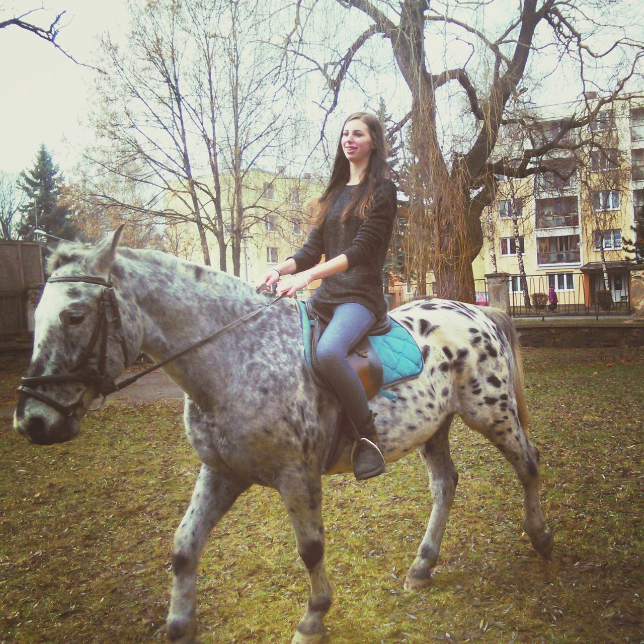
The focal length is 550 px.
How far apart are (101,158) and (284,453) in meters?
14.9

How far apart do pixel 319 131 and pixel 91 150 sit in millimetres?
9200

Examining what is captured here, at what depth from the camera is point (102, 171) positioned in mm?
15344

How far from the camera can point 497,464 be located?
19.2ft

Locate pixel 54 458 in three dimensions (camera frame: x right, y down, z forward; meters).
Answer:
(-3.28, 1.67, 6.81)

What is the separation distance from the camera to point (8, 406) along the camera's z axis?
384 inches

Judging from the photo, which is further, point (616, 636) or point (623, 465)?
point (623, 465)

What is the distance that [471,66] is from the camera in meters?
8.26

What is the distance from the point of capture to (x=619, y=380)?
991 cm

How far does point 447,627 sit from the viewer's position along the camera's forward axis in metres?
2.94

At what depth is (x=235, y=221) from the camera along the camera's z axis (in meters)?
15.6

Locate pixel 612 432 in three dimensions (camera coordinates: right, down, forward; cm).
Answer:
(354, 135, 676)

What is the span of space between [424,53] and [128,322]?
7.52 metres

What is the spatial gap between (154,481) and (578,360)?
10152 mm

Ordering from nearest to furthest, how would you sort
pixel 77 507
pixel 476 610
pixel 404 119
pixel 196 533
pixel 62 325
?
pixel 62 325 → pixel 196 533 → pixel 476 610 → pixel 77 507 → pixel 404 119

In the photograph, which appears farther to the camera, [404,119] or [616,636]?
[404,119]

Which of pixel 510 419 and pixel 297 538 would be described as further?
pixel 510 419

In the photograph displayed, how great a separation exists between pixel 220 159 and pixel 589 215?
350 inches

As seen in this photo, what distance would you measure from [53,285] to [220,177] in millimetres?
14401

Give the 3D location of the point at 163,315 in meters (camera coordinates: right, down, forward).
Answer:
(-0.71, -0.03, 2.48)

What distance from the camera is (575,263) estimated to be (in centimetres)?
4056

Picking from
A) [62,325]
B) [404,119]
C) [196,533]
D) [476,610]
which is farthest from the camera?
[404,119]

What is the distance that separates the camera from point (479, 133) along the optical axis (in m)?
9.35
